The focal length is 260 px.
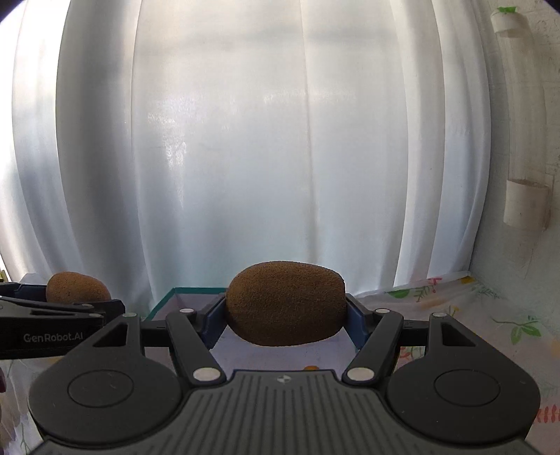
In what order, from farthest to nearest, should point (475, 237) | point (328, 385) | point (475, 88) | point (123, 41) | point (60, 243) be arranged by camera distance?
point (475, 237)
point (60, 243)
point (475, 88)
point (123, 41)
point (328, 385)

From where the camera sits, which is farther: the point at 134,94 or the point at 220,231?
the point at 220,231

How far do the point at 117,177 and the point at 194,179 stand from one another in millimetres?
148

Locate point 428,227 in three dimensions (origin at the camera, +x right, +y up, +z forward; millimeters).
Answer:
(295, 17, 474)

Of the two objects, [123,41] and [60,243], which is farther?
[60,243]

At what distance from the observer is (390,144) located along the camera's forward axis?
1.325ft

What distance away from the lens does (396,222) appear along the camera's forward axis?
0.464 meters

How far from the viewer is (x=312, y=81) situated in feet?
1.195

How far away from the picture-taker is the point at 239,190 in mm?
426

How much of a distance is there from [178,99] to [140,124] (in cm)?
7.2

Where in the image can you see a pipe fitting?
(527, 203)

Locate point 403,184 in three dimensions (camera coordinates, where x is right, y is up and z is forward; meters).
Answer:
(0.217, 0.093, 0.432)

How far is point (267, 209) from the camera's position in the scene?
443mm

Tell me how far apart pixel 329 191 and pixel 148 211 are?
0.309 meters

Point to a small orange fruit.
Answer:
(311,368)

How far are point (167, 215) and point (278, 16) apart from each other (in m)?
0.387

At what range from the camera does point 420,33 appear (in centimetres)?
31.8

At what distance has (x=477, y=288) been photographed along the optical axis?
0.478 metres

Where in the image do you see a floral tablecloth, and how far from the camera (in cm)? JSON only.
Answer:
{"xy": [472, 315], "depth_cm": 40.6}

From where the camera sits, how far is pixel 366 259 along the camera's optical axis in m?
0.497
